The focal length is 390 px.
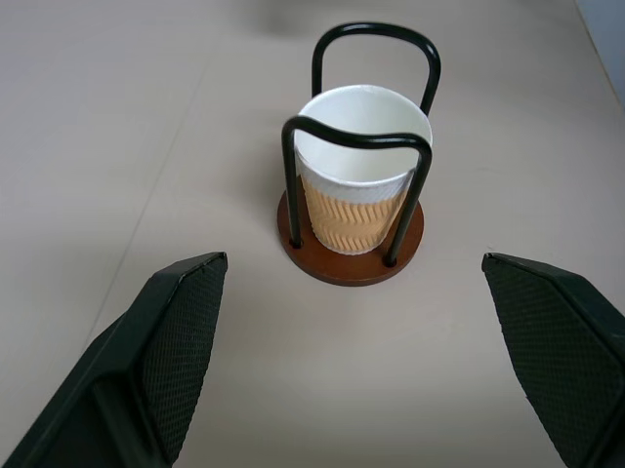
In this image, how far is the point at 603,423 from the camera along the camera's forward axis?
0.203 ft

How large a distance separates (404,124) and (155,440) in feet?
0.627

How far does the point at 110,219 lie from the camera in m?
0.293

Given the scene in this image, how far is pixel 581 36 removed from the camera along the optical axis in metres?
0.401

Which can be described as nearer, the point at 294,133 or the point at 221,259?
the point at 221,259

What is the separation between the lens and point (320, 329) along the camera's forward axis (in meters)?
0.255

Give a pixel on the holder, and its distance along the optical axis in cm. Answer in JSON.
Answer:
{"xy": [352, 244], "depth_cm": 24.2}

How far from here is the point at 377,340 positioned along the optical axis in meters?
0.252

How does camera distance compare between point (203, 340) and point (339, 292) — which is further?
point (339, 292)

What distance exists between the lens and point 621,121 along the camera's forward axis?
34.1 centimetres

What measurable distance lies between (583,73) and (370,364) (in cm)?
35.9

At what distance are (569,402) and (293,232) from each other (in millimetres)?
190

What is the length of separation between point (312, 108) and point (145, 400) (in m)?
0.179

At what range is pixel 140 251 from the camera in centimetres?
27.8

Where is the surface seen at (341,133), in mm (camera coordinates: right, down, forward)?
(12, -42, 157)

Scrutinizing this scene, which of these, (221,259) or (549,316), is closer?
(549,316)

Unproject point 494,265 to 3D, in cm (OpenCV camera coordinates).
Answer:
(4.7, 0.8, 9.8)

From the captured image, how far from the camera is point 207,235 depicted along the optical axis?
0.283 meters
